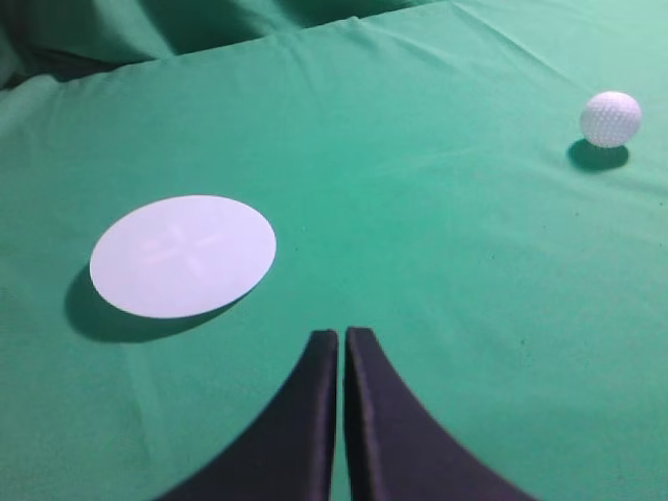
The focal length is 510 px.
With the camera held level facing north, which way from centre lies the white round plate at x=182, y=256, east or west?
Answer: west
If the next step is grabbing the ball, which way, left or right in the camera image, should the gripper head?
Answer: right
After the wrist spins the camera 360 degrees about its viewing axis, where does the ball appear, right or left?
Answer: right
